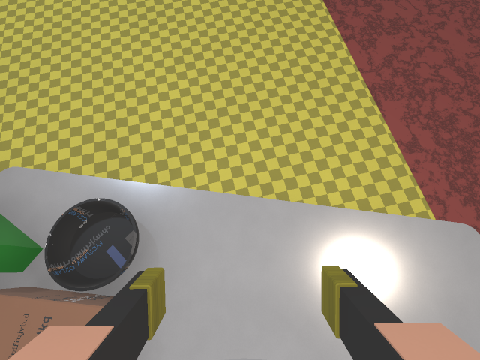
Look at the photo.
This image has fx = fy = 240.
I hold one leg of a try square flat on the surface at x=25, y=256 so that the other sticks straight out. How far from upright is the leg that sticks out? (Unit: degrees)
About 90 deg.
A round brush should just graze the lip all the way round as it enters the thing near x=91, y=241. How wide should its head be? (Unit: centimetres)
About 6.2 centimeters.
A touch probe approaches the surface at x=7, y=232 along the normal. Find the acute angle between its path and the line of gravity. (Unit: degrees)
About 90 deg.
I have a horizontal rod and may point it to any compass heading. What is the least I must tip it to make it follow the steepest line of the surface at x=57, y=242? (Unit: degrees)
About 74 deg.
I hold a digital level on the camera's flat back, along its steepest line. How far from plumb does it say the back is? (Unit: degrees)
About 70 deg.
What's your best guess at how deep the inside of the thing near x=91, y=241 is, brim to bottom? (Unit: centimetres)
About 1.6 centimeters.
